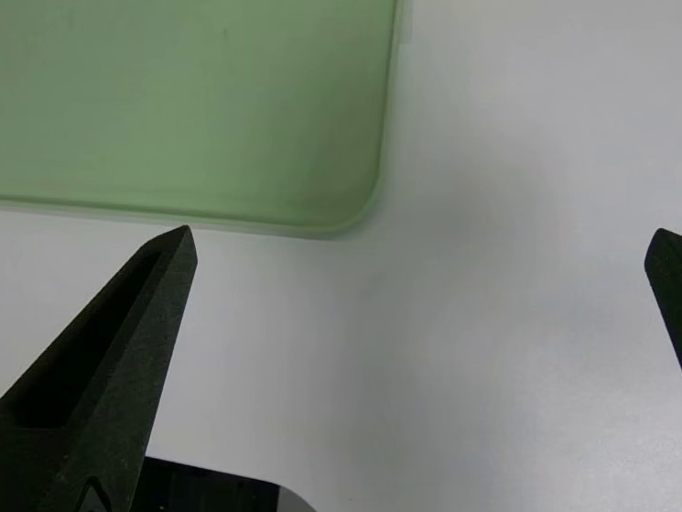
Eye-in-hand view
distance from camera to the spot at pixel (446, 352)?

315 millimeters.

Can you measure the spot at pixel (58, 56) to the spot at pixel (530, 35)?

296 millimeters.

Which is closer to where the photo was taken from, the spot at pixel (58, 139) or the spot at pixel (530, 35)?

The spot at pixel (530, 35).

Which sits further from the lens, the spot at pixel (58, 56) or the spot at pixel (351, 111)?

The spot at pixel (58, 56).

dist the spot at pixel (612, 89) to the spot at pixel (446, 352)?

161 millimeters.

